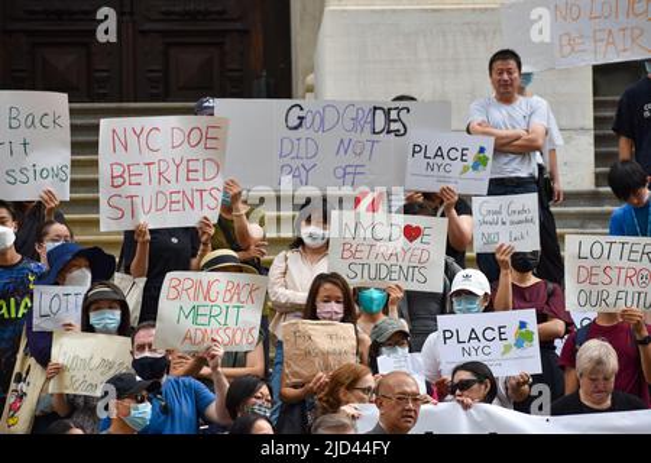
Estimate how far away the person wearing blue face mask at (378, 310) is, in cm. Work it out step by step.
Edge pixels: (369, 287), (369, 337)
True span ≈ 27.7 cm
Span in pixels = 337 − 287 = 50 px
Focal length ≈ 2370 px
Depth = focal length × true span ÷ span in pixels = 2370 × 27.7 ÷ 50 = 1313.0 cm
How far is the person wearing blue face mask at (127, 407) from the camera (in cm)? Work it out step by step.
Edge pixels: (130, 372), (130, 434)
True span ≈ 30.1 cm
Span in pixels = 434 − 372 = 62 px
Depth = focal length × true span ÷ span in pixels = 2370 × 30.1 ÷ 62 = 1150.6 cm
